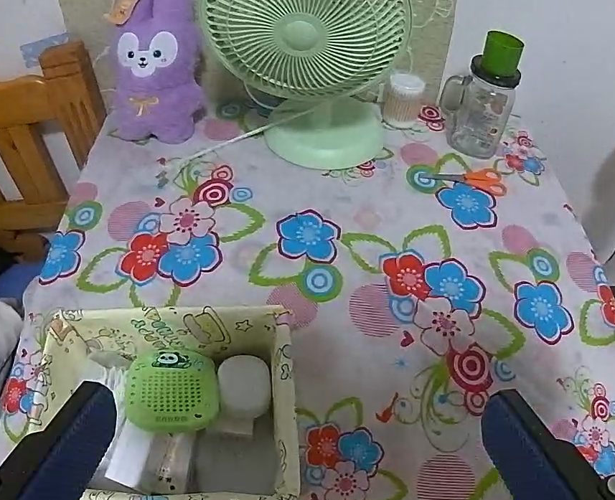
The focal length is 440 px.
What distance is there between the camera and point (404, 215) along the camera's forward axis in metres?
0.536

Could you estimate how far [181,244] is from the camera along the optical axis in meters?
0.496

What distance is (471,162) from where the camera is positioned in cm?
60.8

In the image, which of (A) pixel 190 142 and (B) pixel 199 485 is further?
(A) pixel 190 142

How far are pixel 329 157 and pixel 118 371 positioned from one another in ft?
1.244

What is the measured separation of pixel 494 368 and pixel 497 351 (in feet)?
0.074

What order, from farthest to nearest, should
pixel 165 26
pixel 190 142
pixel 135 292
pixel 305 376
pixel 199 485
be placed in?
pixel 190 142, pixel 165 26, pixel 135 292, pixel 305 376, pixel 199 485

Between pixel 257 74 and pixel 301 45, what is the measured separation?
2.76 inches

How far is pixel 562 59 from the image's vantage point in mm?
626

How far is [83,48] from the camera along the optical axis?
55.4 cm

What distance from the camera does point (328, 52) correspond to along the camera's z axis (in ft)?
1.337

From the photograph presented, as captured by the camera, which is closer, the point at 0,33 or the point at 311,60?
the point at 311,60

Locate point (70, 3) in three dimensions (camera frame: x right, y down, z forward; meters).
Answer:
(-0.350, -0.372, 0.513)

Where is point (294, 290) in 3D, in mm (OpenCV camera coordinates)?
(-13, 42, 461)

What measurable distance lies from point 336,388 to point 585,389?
0.902ft

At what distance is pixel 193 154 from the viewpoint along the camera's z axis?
1.962 feet

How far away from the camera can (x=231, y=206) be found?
0.535 metres

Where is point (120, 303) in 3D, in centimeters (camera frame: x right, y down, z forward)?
(-20.1, 5.7, 44.3)

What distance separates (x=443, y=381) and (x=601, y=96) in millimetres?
675

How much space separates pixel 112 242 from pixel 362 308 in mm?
302

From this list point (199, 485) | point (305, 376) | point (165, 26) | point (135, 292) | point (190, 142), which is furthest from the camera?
point (190, 142)

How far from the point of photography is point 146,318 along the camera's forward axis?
0.330m

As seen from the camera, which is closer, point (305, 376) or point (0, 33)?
point (305, 376)
